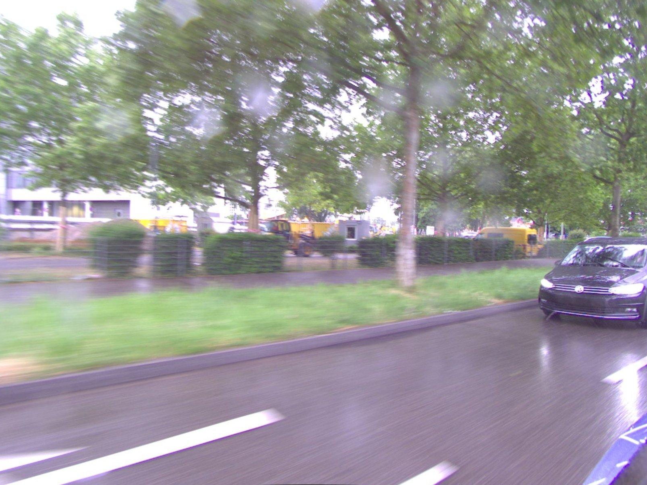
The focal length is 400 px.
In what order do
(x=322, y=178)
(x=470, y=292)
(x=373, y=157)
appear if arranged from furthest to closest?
1. (x=373, y=157)
2. (x=322, y=178)
3. (x=470, y=292)

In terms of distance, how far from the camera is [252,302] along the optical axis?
808 cm

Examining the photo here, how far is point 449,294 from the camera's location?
9.57m

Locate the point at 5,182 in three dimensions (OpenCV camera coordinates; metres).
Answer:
(-50.00, -9.10, 61.43)

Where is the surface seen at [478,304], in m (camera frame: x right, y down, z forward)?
(3.28, 1.26, 8.65)

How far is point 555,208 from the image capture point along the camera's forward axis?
38.8 meters

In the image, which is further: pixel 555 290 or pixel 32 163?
pixel 32 163

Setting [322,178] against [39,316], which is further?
[322,178]

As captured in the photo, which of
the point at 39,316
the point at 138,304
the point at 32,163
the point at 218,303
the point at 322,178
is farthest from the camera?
the point at 32,163

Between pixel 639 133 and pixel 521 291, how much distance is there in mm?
15409

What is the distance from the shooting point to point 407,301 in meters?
8.04

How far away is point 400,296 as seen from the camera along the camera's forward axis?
30.7 ft

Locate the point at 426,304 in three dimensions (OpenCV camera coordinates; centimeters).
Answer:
(206, 119, 814)

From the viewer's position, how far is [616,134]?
19.7m

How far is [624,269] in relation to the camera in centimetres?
759

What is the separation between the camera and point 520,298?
979cm

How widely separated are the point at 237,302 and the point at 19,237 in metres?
27.3

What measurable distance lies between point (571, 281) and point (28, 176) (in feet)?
103

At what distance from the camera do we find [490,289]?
35.3 feet

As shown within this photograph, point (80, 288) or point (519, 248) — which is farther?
point (519, 248)

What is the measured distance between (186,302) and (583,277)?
749 cm

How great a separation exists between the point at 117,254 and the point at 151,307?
6.05 m

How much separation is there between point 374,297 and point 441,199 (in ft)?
71.5
